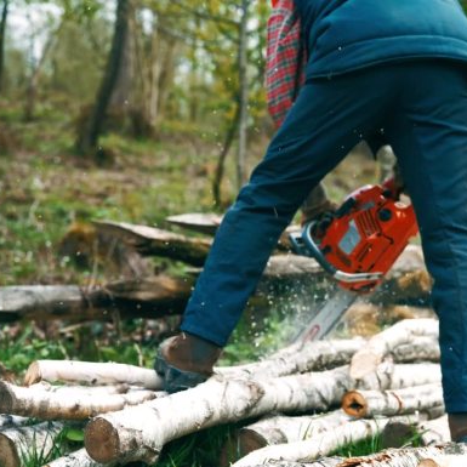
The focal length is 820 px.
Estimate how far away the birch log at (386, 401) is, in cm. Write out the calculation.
Endpoints: (341, 405), (443, 397)
True span ≈ 37.9 cm
Span in pixels = √((443 - 341)² + (405 - 397)²) = 102 px
Depth = focal length · true span / span in pixels = 820 · 37.9 / 102 = 304.7 cm
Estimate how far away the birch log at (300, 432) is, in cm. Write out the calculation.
Endpoints: (236, 444), (348, 416)
True span ≈ 37.9 cm
Span in pixels = √((348 - 236)² + (444 - 416)²) = 115 px
Depth = focal length · true span / span in pixels = 820 · 37.9 / 115 = 270.2 cm
